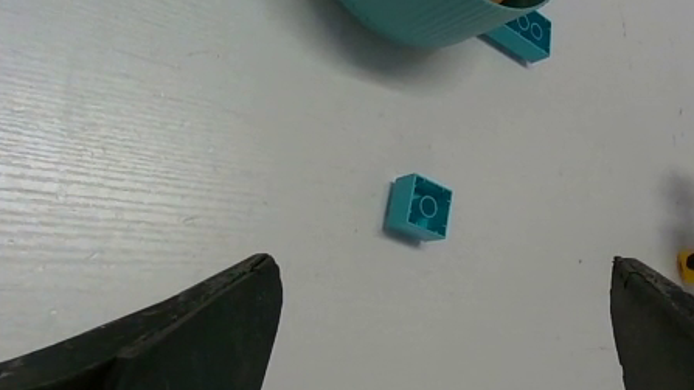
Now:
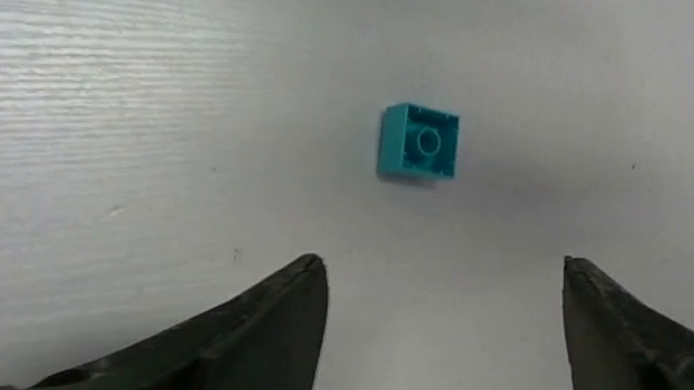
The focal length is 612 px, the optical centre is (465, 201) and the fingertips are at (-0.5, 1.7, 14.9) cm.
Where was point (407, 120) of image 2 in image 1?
[414, 186]
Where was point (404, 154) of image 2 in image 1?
[410, 212]
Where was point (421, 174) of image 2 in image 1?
[420, 232]
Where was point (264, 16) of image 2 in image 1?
[310, 97]
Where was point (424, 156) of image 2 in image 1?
[424, 217]
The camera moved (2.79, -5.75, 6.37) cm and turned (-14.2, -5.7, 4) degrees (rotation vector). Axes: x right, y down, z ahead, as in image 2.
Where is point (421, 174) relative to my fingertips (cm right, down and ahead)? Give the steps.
In image 1: (420, 232)
Lens distortion: small
Corrected for the turn = (420, 232) rotated by (14.2, 5.7, -4) degrees = (478, 80)
Disparity in y = 80 - 174 = -94 px
Pixels from centre = 80 - 201 = -121 px
Depth = (focal length * move down - pixels from centre * move ahead) / disparity = (612 * (-5.75) - (-121) * 6.37) / (-94) = (-3519 - (-770.77)) / (-94) = -2748.23 / (-94) = 29.2 cm
Right of the camera = (x - centre x) * depth / focal length = (421 - 465) * 29.2 / 612 = -2.1 cm
Down from the camera = (y - centre y) * depth / focal length = (174 - 201) * 29.2 / 612 = -1.3 cm
From the fingertips = (right, down, depth) - fingertips = (-2.1, -1.3, 29.2) - (-0.5, 1.7, 14.9) = (-1.6, -3.0, 14.3) cm
Between the fingers? no
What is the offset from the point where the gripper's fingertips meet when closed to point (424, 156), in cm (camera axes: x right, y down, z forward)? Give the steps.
In image 1: (424, 217)
Lens distortion: small
Corrected for the turn = (424, 217) rotated by (14.2, 5.7, -4) degrees = (481, 64)
Disparity in y = 64 - 156 = -92 px
Pixels from centre = 64 - 201 = -137 px
Depth = (focal length * move down - pixels from centre * move ahead) / disparity = (612 * (-5.75) - (-137) * 6.37) / (-92) = (-3519 - (-872.69)) / (-92) = -2646.31 / (-92) = 28.8 cm
Right of the camera = (x - centre x) * depth / focal length = (424 - 465) * 28.8 / 612 = -1.9 cm
Down from the camera = (y - centre y) * depth / focal length = (156 - 201) * 28.8 / 612 = -2.1 cm
From the fingertips = (right, down, depth) - fingertips = (-1.9, -2.1, 28.8) - (-0.5, 1.7, 14.9) = (-1.4, -3.8, 13.9) cm
Between the fingers? no
